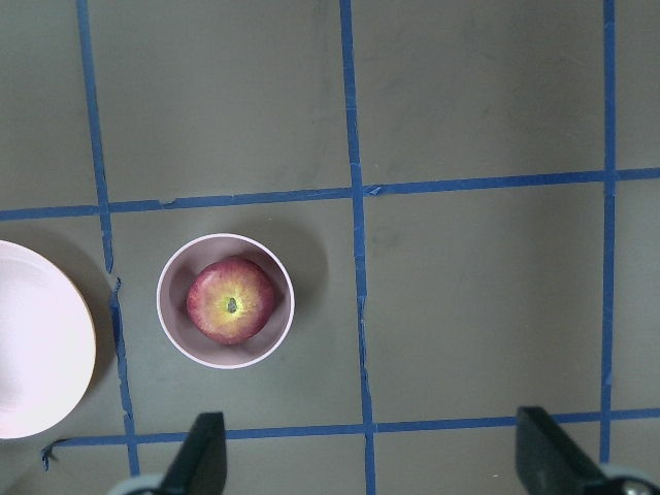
Prompt: What would you say the width of the apple is? (Unit: metres) Tell me briefly.
Response: 0.073 meters or so.

Prompt: Of the apple and the plate seen at (46, 325), which sits deeper in the scene? Tell me briefly.
Response: Probably the plate.

